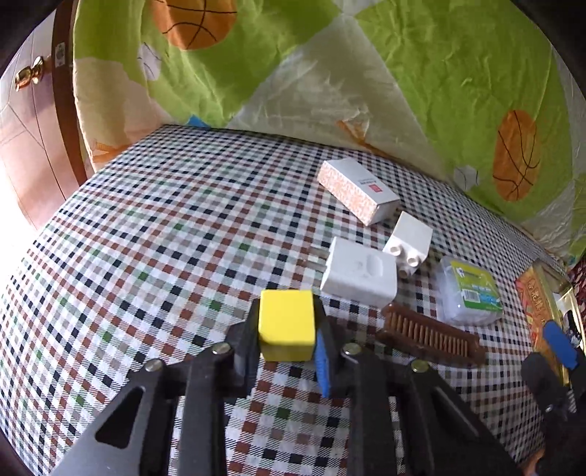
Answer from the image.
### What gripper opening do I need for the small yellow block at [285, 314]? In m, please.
0.025 m.

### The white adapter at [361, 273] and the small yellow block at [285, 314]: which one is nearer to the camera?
The small yellow block.

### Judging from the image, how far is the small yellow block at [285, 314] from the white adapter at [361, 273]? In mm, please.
58 mm.

